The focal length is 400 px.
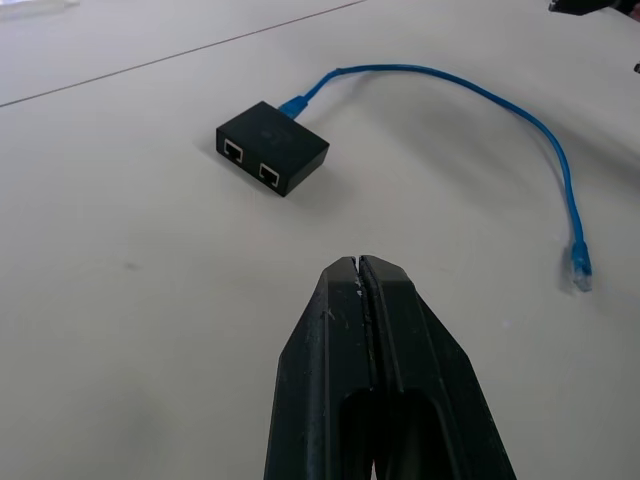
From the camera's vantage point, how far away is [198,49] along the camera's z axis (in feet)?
0.895

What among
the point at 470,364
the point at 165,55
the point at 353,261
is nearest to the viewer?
the point at 470,364

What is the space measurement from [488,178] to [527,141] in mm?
70

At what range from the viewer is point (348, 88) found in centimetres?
28.7

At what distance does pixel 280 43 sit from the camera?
29.8 cm

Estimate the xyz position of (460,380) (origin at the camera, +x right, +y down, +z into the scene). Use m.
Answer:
(0.022, 0.022, 0.061)

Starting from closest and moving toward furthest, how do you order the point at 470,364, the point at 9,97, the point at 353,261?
the point at 470,364 < the point at 353,261 < the point at 9,97

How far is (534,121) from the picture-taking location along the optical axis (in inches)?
12.59

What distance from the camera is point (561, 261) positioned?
0.237m

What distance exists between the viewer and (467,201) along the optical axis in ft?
0.812

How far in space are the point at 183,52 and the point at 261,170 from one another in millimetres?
122

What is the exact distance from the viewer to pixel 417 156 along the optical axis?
262 mm

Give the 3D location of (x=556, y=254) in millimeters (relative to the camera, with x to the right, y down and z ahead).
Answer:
(145, 7, 239)

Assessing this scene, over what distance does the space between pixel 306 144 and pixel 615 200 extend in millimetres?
237

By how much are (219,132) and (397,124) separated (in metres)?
0.129

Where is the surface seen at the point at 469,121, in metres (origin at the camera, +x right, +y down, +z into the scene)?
(0.115, -0.093, 0.301)

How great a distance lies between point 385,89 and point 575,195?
158mm

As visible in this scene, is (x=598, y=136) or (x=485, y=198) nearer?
(x=485, y=198)

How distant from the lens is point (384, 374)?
6.2 cm

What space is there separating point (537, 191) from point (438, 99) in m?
0.104

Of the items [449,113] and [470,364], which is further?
[449,113]

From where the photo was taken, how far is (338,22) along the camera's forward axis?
339 millimetres

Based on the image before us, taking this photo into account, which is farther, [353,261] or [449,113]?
[449,113]
